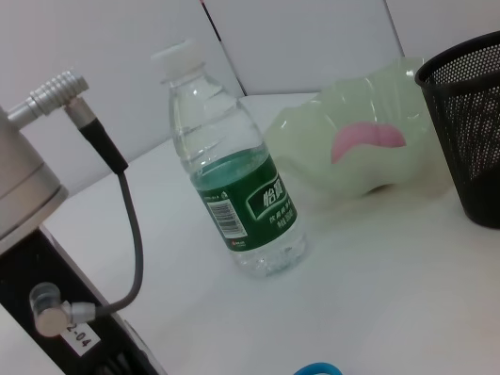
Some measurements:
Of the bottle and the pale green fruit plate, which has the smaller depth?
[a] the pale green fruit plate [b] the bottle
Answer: b
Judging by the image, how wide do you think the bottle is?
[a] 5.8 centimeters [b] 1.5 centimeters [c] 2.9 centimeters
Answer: a
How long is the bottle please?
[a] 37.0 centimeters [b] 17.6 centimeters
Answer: b
